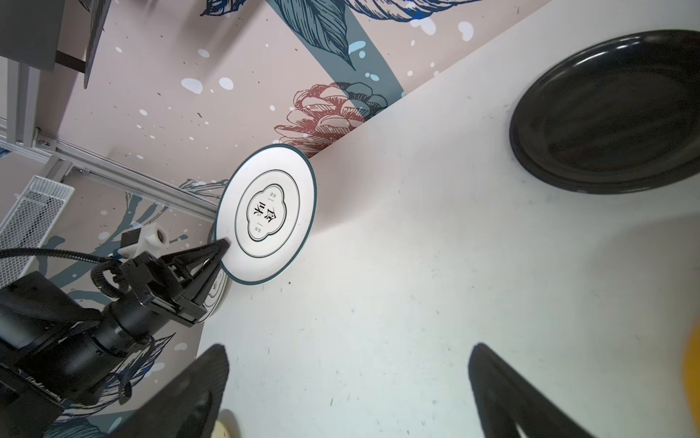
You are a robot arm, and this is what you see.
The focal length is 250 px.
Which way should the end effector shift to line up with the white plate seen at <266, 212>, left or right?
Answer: Going by the photo, left.
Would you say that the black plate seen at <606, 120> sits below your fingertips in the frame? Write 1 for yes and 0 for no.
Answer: 0.
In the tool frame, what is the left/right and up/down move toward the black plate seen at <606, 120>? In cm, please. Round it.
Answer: Move the gripper 24 centimeters right and 6 centimeters up.
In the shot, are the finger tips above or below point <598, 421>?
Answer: In the shot, the finger tips are above point <598, 421>.
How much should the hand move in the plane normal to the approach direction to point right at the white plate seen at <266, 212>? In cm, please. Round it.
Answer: The in-plane displacement from the gripper axis to the white plate seen at <266, 212> amounts to 11 centimeters left and 6 centimeters down.
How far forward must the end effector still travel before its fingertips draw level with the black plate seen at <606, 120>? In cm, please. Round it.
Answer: Around 18 centimeters to go.
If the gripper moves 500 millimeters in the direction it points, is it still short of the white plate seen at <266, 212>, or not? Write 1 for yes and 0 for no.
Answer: 0
